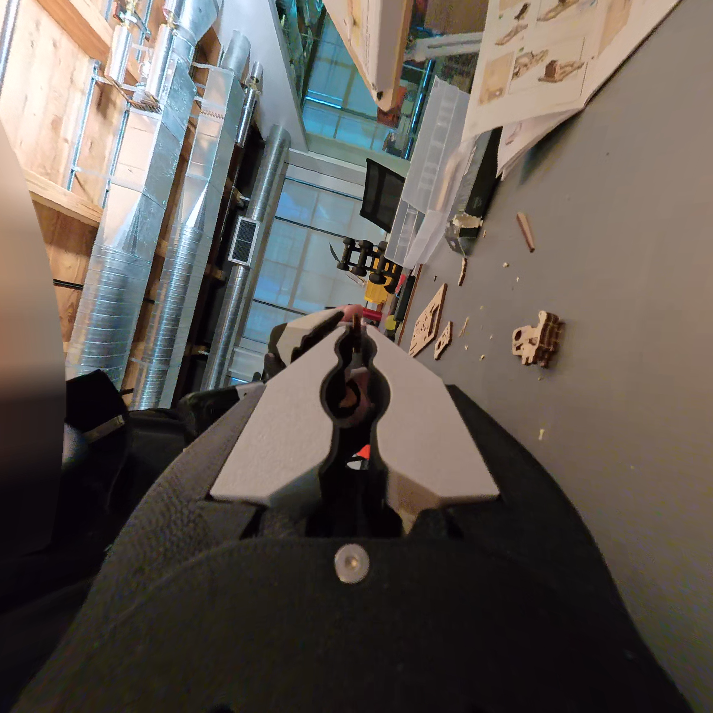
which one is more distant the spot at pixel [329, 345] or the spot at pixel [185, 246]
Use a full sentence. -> As for the spot at pixel [329, 345] and the spot at pixel [185, 246], the farther away is the spot at pixel [185, 246].
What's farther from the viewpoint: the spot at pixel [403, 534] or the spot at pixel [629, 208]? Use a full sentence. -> Between the spot at pixel [403, 534] and the spot at pixel [629, 208], the more distant from the lens is the spot at pixel [403, 534].
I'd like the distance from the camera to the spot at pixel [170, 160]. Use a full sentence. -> The spot at pixel [170, 160] appears at a camera distance of 2.70 m.
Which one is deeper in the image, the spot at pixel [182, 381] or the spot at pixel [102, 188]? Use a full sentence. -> Checking the spot at pixel [102, 188] against the spot at pixel [182, 381], the farther from the camera turns out to be the spot at pixel [182, 381].
